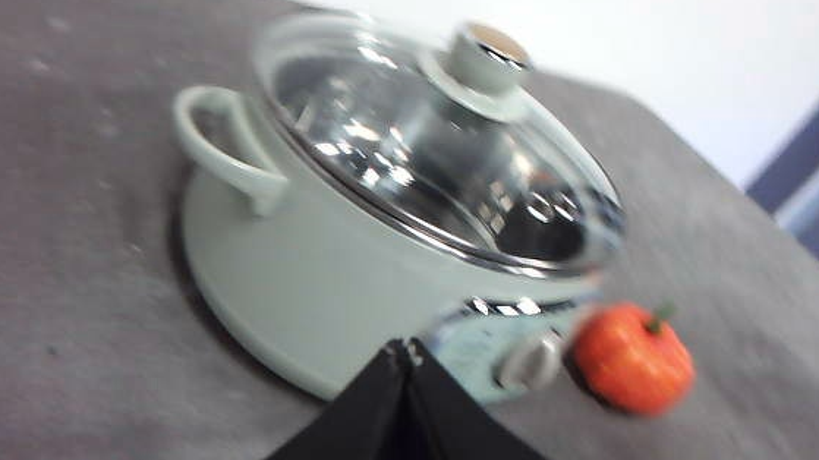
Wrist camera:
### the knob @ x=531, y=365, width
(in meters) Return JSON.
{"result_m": 0.038}

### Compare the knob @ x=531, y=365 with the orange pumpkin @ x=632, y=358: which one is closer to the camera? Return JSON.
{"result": "knob"}

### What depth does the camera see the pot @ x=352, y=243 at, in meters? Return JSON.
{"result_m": 0.296}

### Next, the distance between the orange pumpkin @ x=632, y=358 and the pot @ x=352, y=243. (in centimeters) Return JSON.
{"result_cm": 26.0}

